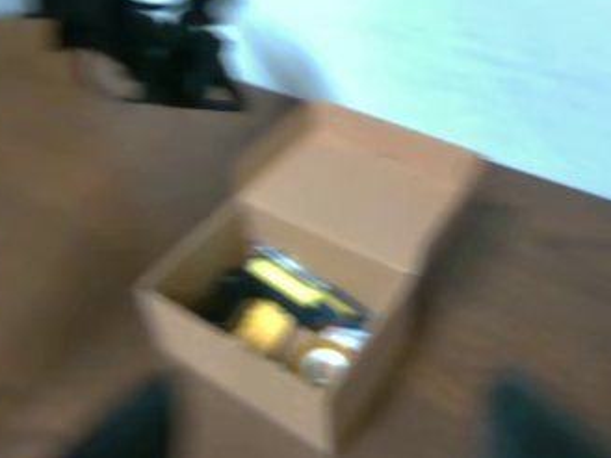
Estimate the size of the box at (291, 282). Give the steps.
Real span ≈ 29.7 cm
Endpoints: (226, 389), (389, 124)
Apparent span = √((389 − 226)² + (389 − 124)²) = 311 px
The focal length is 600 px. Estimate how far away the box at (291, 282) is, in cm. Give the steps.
Distance from the camera = focal length × real span ÷ apparent span = 600 × 29.7 ÷ 311 = 57.3 cm
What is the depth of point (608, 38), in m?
0.613
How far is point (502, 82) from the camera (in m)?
0.707
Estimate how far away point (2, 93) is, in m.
0.957
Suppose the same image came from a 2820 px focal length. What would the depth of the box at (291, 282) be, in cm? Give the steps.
Distance from the camera = focal length × real span ÷ apparent span = 2820 × 29.7 ÷ 311 = 269.3 cm
